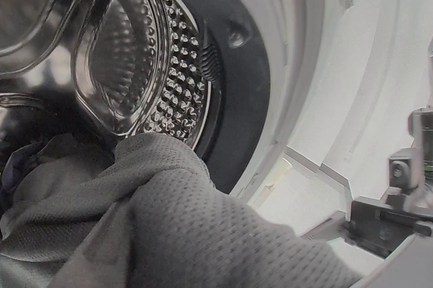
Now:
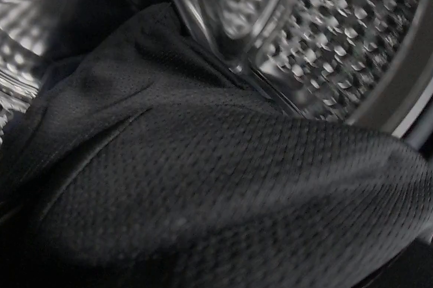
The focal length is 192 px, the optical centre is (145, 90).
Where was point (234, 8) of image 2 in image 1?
[119, 104]
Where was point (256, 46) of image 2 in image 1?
[138, 123]
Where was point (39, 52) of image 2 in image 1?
[1, 138]
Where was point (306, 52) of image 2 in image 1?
[165, 126]
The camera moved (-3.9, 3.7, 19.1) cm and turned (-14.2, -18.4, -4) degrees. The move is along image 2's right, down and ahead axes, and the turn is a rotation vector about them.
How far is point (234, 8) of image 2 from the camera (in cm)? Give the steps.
Match in image 1: (119, 104)
Lens distortion: too large to triangulate
Depth: about 24.0 cm
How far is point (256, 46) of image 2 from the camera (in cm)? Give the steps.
Match in image 1: (138, 123)
Lens distortion: too large to triangulate
Depth: about 27.0 cm
